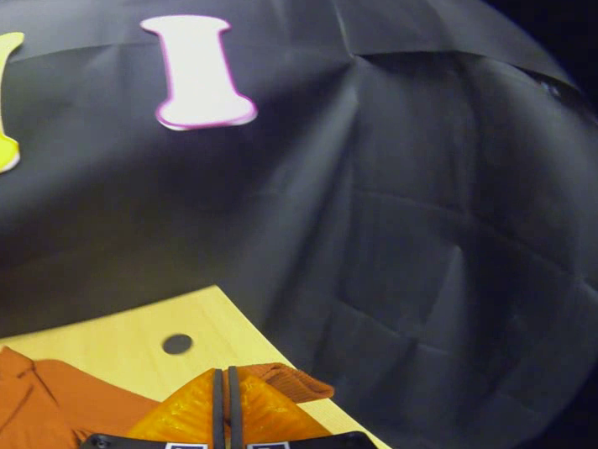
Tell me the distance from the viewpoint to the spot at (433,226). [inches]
Approximately 22.5 inches.
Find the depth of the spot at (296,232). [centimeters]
Approximately 64.5 centimeters.
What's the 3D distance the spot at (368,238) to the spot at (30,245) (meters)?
Approximately 0.743 meters.
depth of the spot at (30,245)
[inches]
Approximately 10.3 inches.
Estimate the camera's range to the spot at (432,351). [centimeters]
Approximately 56.7 centimeters.
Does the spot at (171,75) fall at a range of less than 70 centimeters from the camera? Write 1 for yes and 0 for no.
1
